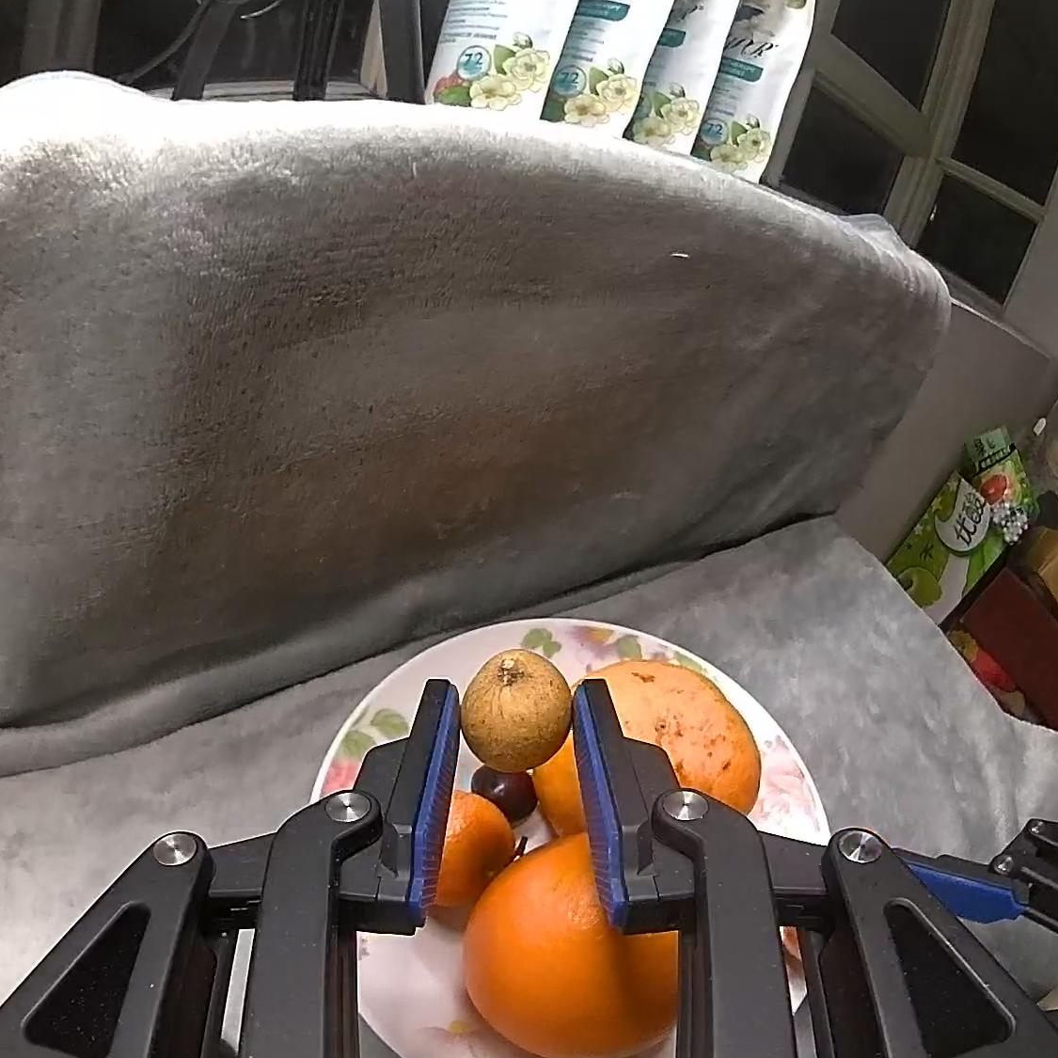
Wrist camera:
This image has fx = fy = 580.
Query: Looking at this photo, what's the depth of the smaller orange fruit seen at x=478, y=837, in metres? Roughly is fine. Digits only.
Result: 0.15
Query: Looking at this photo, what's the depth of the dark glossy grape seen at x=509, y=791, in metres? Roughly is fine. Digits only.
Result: 0.18
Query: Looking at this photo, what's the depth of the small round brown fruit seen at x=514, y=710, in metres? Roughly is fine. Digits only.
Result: 0.12
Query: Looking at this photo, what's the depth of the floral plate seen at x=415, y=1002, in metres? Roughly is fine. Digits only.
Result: 0.12
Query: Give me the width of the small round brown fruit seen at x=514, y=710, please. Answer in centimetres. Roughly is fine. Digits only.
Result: 3
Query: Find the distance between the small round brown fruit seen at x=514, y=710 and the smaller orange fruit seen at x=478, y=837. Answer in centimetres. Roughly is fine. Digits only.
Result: 5
